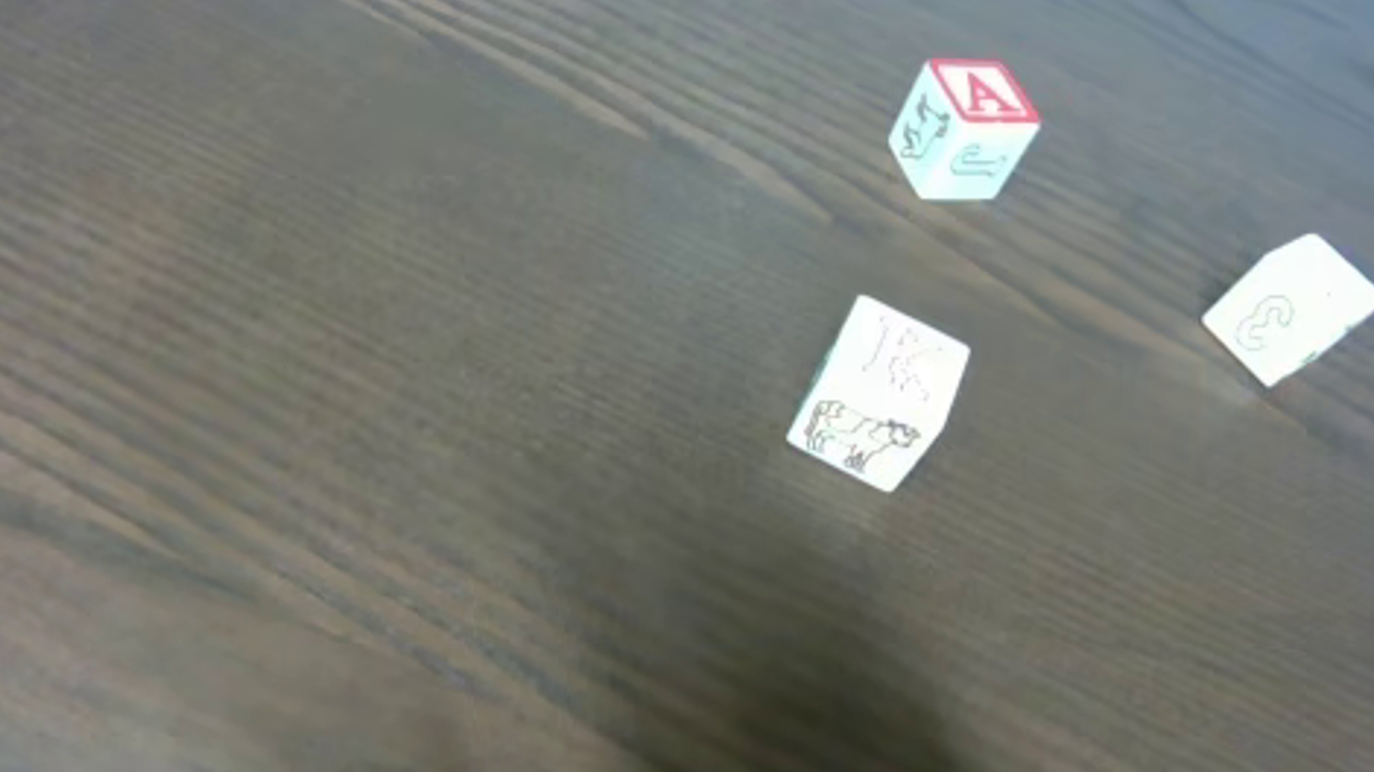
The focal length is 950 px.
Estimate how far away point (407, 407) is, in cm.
22.2
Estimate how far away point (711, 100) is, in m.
0.31
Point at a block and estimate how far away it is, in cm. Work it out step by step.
Location: (875, 410)
Edges: (844, 472), (919, 323)
Size in pixels = √((919 − 844)² + (472 − 323)²) = 167 px
True size ≈ 4.0 cm
Depth = focal length × true size / size in pixels = 950 × 4.0 / 167 = 22.8 cm
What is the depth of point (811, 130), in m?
0.31
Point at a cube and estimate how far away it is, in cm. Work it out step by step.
Location: (1305, 296)
Edges: (1251, 268), (1328, 344)
Size in pixels = √((1328 − 1251)² + (344 − 268)²) = 108 px
True size ≈ 3.2 cm
Depth = focal length × true size / size in pixels = 950 × 3.2 / 108 = 28.1 cm
